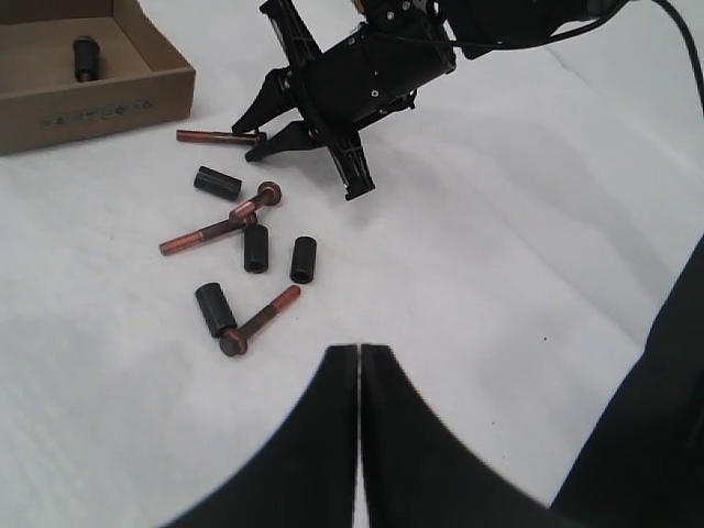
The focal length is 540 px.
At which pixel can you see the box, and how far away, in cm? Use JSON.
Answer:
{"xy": [100, 105], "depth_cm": 42.0}

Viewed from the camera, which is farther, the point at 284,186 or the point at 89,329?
the point at 284,186

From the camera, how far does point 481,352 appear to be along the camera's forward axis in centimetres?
44.4

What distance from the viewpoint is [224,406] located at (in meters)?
0.35

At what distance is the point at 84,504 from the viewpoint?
29.6cm

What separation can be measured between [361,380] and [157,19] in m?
0.56

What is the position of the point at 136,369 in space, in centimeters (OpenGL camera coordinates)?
(-13.7, -8.1, -34.7)

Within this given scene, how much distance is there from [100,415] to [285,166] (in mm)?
258

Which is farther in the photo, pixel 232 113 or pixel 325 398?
pixel 232 113

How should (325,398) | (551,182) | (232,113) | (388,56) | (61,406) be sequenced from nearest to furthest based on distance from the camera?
1. (325,398)
2. (61,406)
3. (388,56)
4. (232,113)
5. (551,182)

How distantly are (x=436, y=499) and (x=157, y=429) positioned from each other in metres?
0.31

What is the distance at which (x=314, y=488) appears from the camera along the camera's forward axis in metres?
0.07

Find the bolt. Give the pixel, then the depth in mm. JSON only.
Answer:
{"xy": [218, 136], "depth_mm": 483}

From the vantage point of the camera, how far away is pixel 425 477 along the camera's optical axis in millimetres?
69

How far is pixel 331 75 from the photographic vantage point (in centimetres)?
38.4

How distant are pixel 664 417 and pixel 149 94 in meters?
0.51

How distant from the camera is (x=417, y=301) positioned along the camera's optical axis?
1.488 feet

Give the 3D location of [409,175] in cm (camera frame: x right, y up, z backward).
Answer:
(5.7, 6.6, -54.7)

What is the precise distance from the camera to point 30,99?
1.247ft
